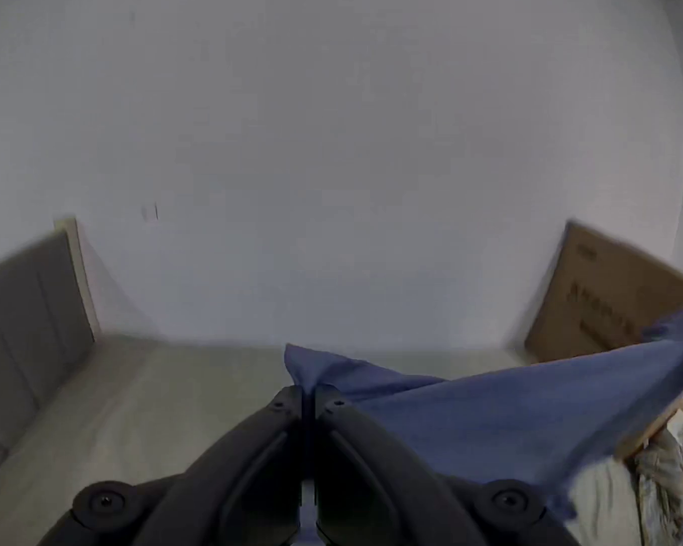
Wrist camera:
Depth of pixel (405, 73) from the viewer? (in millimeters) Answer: Its depth is about 544 millimeters.
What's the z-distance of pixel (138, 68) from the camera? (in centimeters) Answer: The depth is 44.2 centimeters.
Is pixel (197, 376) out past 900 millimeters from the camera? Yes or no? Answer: No.
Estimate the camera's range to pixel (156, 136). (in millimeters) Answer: I'd say 521 millimeters.
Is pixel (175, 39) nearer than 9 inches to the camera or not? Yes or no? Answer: No.
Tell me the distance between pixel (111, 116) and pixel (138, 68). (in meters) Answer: approx 0.139 meters
